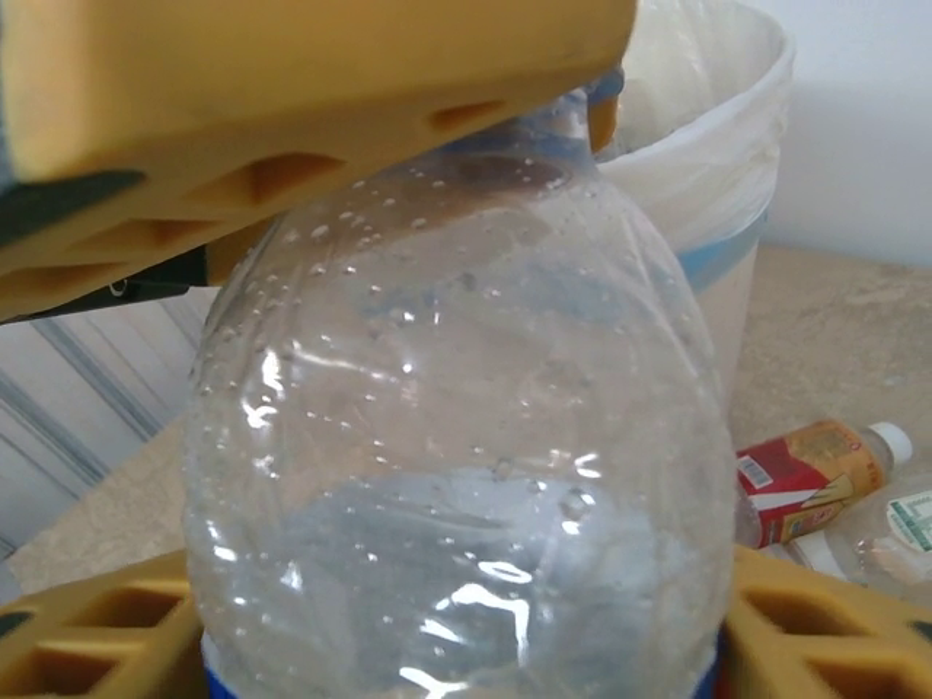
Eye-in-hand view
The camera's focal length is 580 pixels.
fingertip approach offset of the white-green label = 180 millimeters
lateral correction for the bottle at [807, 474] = right
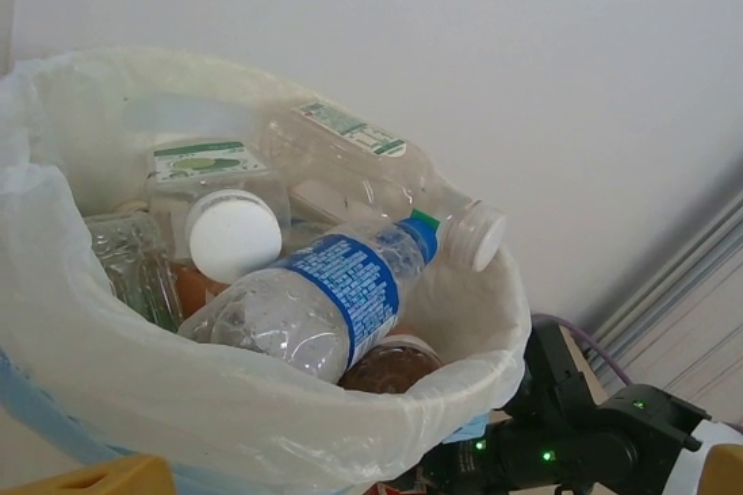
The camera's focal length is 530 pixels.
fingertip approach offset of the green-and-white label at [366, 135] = 262 millimeters
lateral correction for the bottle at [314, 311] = left
